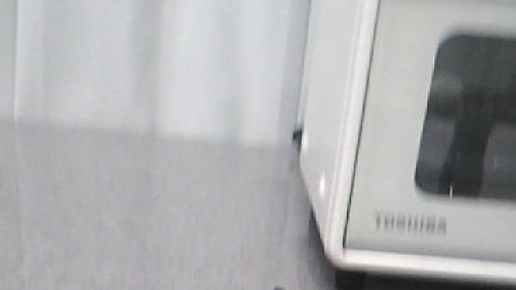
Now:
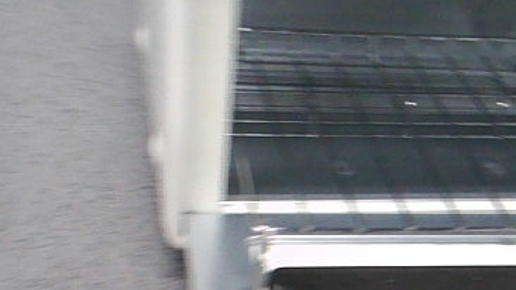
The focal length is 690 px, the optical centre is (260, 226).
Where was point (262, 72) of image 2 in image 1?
hidden
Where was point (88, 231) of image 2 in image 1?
[256, 270]
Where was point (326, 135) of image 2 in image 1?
hidden
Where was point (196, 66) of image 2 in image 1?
[370, 99]
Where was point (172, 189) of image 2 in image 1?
[339, 213]
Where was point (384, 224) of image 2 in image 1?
out of view
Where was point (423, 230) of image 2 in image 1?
out of view
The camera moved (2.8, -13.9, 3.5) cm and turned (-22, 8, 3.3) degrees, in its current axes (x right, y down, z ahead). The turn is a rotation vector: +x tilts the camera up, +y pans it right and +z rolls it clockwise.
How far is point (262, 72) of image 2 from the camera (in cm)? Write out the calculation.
Match in image 1: hidden, so can't triangulate
Depth by eye ≈ 47.4 cm
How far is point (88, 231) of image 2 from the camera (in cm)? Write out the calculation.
Match in image 1: (256, 270)
Lens distortion: small
Without the rotation = (256, 270) rotated by (22, -8, -3.3) degrees = (150, -1)
Disparity in y = -1 - 231 = -232 px
Pixels from centre = -1 - 226 = -227 px
Depth = (focal length · move down - pixels from centre · move ahead) / disparity = (690 · (-13.9) - (-227) · 3.5) / (-232) = (-9591 - (-794.5)) / (-232) = -8796.5 / (-232) = 37.9 cm
